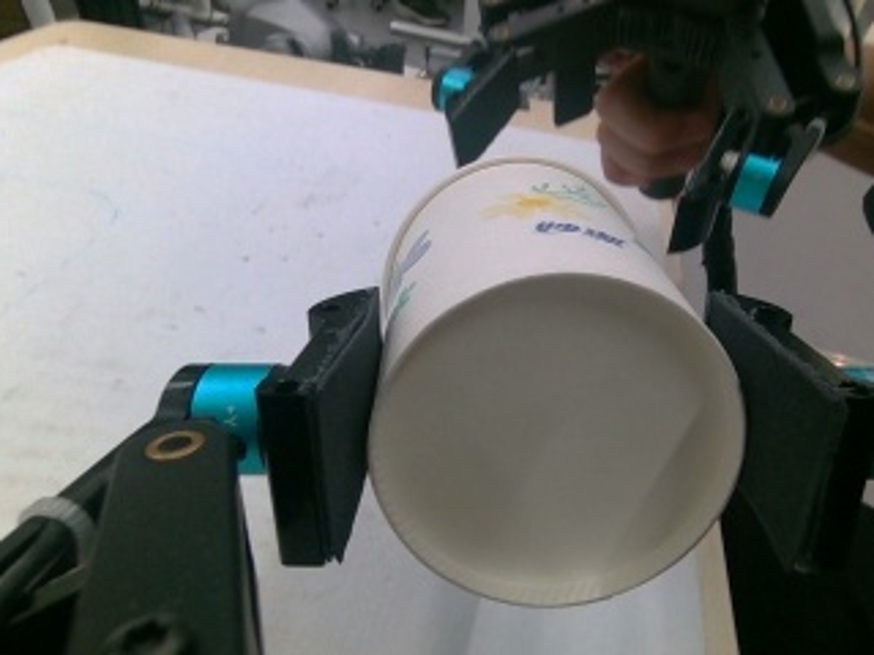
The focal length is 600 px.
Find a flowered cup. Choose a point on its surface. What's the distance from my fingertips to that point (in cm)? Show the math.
Where the fingertips would meet: at (539, 366), depth ~ 11.4 cm
Flowered cup: at (553, 410), depth ~ 8.3 cm
Forward = object depth - fingertip depth = 8.3 - 11.4 = -3.1 cm
Right of the fingertips ~ -0.1 cm
Down from the fingertips ~ 0.4 cm
Total distance = sqrt(forward**2 + right**2 + down**2) = sqrt((-3.1)**2 + (-0.1)**2 + 0.4**2) = 3.1 cm
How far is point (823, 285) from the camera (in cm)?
136.1
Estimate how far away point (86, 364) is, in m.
0.241
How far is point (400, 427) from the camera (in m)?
0.083
